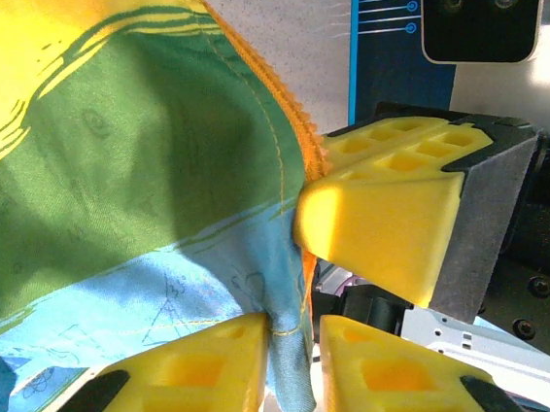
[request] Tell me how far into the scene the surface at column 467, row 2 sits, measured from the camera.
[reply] 4.8 inches
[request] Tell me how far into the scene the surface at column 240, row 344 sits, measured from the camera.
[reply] 3.0 inches
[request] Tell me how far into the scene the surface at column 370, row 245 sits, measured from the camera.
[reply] 3.5 inches
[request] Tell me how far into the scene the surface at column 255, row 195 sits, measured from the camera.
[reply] 3.4 inches
